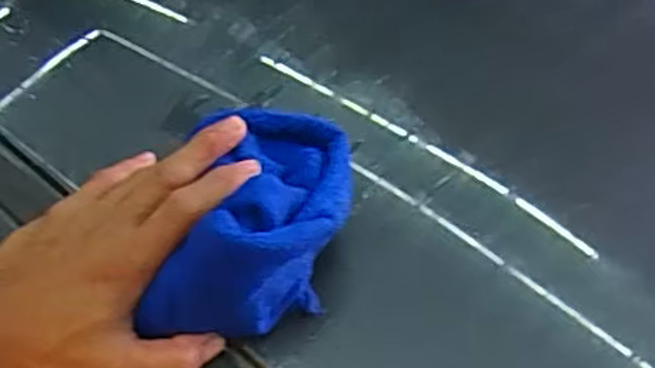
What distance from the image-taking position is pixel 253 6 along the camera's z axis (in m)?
1.77

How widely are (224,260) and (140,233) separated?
0.06 metres

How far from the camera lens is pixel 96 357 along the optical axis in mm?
396

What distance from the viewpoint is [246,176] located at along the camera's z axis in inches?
16.24

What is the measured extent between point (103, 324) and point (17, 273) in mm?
61

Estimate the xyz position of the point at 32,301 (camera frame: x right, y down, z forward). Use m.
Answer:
(-0.151, 0.060, 0.402)

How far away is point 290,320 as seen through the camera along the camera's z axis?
43.5 cm

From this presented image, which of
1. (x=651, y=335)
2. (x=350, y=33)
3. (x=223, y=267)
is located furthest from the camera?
(x=350, y=33)

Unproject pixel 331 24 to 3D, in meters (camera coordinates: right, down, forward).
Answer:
(0.007, -0.332, 1.724)

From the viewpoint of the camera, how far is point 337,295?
1.469ft

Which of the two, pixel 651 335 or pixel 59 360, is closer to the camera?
pixel 59 360

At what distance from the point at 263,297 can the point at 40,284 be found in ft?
0.38

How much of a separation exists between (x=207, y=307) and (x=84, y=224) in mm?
89

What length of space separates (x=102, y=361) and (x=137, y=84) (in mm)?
989

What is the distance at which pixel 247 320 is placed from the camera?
408 mm

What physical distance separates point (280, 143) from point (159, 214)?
87 millimetres

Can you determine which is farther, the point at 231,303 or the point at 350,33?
the point at 350,33

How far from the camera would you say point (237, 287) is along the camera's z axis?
0.38 metres

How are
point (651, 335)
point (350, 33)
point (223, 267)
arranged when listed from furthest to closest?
point (350, 33), point (651, 335), point (223, 267)

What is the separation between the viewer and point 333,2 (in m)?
1.68

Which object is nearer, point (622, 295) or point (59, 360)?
point (59, 360)

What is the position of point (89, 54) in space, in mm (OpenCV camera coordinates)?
(-375, -204, 1259)

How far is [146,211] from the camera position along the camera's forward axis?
1.362 ft
